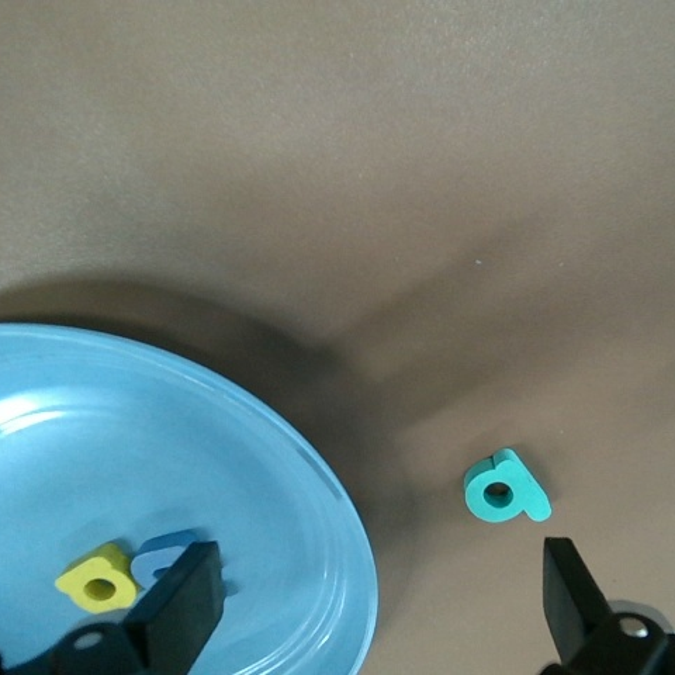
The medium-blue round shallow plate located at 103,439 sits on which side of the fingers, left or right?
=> left
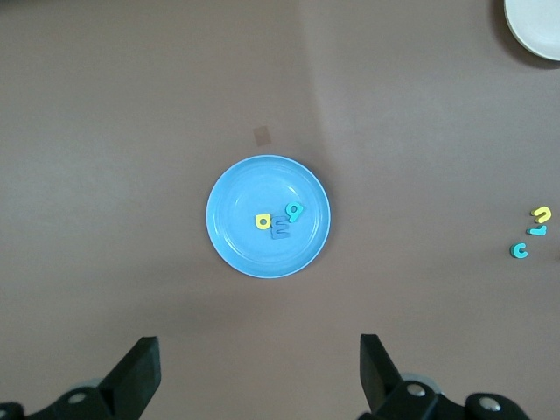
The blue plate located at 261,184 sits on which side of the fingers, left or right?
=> left
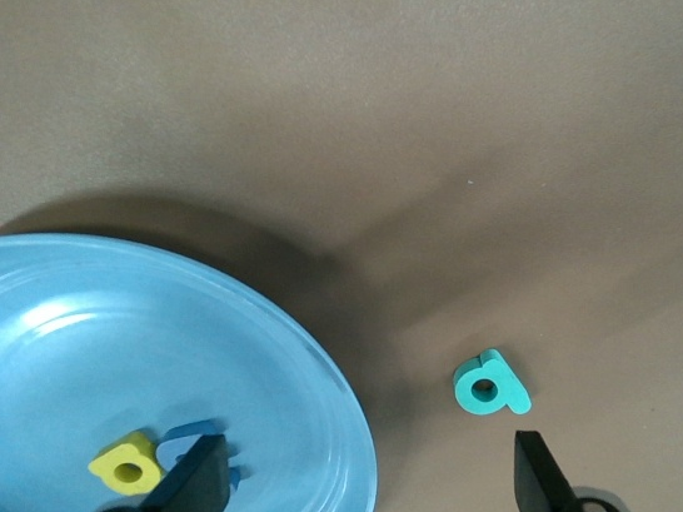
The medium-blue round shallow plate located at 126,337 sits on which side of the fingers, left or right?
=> left
